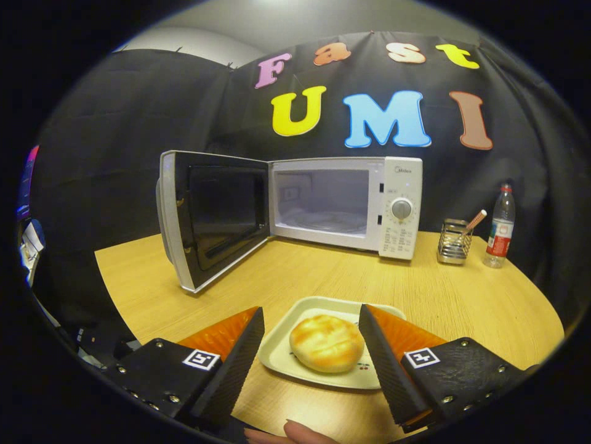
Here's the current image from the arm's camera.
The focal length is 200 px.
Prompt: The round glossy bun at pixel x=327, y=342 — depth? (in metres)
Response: about 0.153m

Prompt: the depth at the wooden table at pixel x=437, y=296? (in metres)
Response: about 0.260m

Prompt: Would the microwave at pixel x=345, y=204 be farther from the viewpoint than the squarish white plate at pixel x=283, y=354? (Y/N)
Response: Y

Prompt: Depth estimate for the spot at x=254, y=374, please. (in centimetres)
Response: about 14.9cm

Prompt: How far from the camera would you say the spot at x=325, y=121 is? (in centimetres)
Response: about 76.4cm

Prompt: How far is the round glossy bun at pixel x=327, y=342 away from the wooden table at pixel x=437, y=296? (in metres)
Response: about 0.240m

